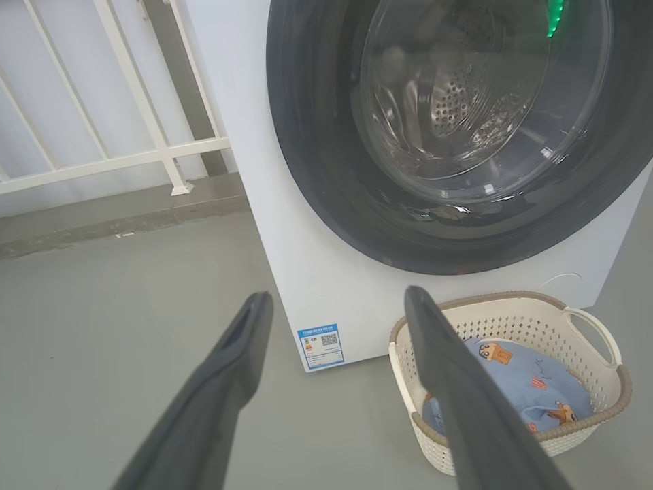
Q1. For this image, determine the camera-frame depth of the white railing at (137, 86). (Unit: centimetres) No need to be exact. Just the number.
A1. 94

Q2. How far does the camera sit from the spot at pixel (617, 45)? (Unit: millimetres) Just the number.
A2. 338

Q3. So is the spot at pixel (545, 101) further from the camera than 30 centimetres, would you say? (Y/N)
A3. Y

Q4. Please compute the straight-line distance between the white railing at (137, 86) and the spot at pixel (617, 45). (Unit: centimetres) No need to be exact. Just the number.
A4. 105

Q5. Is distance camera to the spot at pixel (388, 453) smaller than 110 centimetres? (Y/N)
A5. Y

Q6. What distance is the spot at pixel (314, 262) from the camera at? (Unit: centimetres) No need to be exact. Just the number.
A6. 46

